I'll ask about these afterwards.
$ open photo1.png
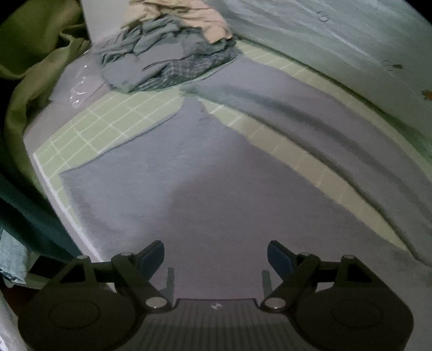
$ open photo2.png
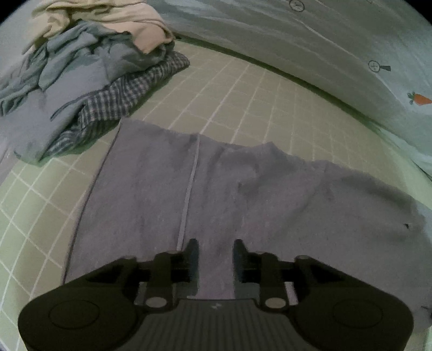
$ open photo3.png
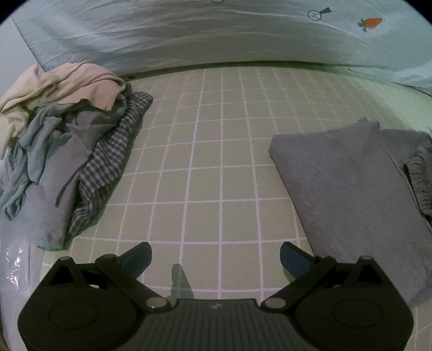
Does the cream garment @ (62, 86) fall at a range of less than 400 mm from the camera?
Yep.
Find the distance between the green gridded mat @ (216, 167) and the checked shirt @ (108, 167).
145 mm.
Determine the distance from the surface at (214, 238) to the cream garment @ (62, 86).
342 mm.
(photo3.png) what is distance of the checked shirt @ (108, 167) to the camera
242 mm.
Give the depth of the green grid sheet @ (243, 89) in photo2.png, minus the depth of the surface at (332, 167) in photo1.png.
49 mm.
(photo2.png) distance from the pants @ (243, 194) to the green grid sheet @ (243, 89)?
211 mm.
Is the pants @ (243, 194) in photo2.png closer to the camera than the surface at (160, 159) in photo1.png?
Yep.
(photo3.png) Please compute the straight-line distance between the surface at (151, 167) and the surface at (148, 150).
33 mm.
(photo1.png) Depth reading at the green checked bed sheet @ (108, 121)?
288 mm.
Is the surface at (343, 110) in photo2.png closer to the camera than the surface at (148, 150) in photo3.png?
Nope.
